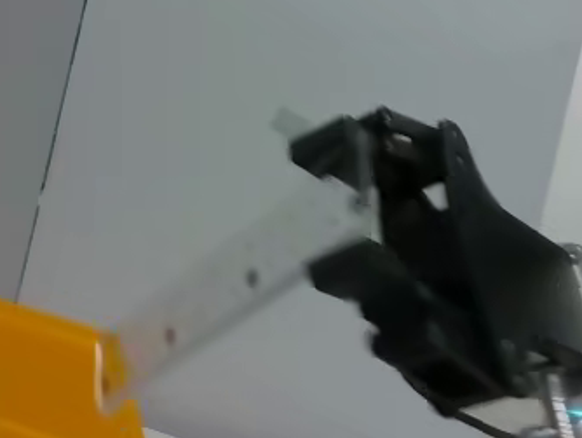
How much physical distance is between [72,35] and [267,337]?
0.30 meters

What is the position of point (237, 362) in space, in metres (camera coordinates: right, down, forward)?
(-0.044, 0.116, 0.872)

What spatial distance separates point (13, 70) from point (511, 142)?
387 millimetres

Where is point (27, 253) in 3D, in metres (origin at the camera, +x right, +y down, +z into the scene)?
(-0.226, 0.031, 0.898)

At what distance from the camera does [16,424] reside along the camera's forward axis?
0.57 m

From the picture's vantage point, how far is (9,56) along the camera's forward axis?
2.578 feet

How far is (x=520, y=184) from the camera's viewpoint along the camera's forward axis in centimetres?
83.5

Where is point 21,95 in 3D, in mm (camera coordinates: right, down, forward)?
(-212, -97, 820)

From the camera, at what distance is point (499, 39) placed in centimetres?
83.6

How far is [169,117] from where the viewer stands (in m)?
0.88

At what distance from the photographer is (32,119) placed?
850 millimetres

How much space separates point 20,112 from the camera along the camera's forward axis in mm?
827

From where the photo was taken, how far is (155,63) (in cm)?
88.1

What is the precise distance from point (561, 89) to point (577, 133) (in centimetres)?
151.5

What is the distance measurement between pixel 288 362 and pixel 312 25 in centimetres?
27.3

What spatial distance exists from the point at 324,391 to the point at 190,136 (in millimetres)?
233

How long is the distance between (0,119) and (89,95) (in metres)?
0.11

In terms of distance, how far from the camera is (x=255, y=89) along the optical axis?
0.87 metres
